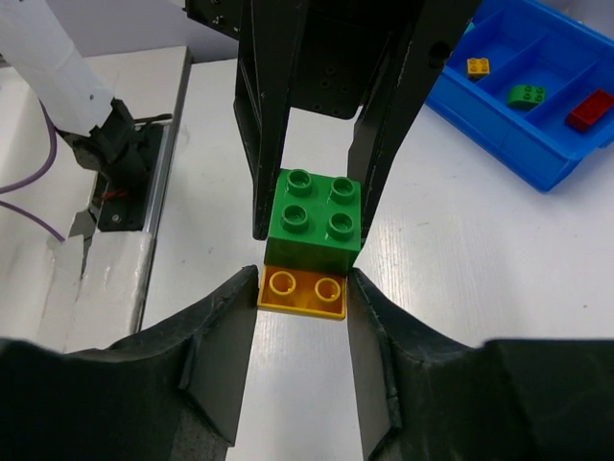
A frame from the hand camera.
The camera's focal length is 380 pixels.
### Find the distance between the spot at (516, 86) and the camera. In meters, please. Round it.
I'd estimate 0.56 m.

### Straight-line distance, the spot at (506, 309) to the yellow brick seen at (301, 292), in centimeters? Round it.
roughly 40 cm

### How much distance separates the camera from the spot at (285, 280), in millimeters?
134 mm.

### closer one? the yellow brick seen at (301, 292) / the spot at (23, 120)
Pretty sure it's the yellow brick seen at (301, 292).

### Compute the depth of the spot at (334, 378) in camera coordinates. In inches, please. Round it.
I'd estimate 17 in.

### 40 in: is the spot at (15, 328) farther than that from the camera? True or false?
false

